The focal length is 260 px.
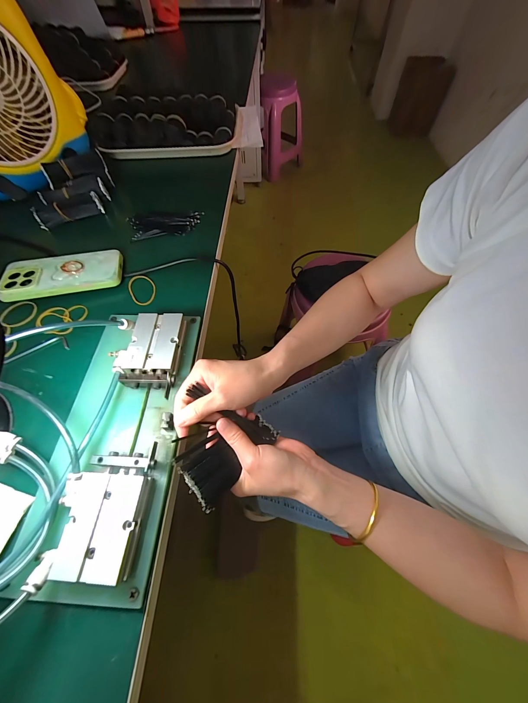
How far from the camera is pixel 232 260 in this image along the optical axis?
136.9 cm

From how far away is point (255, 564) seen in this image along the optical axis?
2.601 ft

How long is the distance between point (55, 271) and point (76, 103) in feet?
1.206

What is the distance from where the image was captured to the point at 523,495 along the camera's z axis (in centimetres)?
18.1

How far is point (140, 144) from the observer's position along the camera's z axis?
20.76 inches

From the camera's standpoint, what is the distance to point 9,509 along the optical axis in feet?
0.774

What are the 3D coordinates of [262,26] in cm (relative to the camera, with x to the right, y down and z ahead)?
(-0.9, -149.9, 119.7)

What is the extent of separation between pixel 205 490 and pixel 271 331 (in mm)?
1058

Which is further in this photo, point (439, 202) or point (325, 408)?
point (325, 408)

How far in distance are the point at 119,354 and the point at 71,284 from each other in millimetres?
151

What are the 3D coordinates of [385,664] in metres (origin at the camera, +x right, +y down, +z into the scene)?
(0.344, 0.886, 0.734)

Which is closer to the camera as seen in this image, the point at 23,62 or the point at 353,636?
the point at 23,62

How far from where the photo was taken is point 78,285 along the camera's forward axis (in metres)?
0.357

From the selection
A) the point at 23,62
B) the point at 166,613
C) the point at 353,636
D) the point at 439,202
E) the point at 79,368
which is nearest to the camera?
the point at 439,202

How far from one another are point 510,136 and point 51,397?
0.465 meters

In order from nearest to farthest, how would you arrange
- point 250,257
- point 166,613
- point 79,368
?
point 79,368, point 166,613, point 250,257

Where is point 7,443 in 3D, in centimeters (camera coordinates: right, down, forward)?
(-23.5, 8.5, 23.8)

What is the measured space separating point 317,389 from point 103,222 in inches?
19.82

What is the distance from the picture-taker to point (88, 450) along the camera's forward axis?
0.813 ft

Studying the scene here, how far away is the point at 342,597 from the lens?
30.85 inches

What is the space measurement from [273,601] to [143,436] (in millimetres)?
787

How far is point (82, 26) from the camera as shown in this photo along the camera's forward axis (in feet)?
2.314
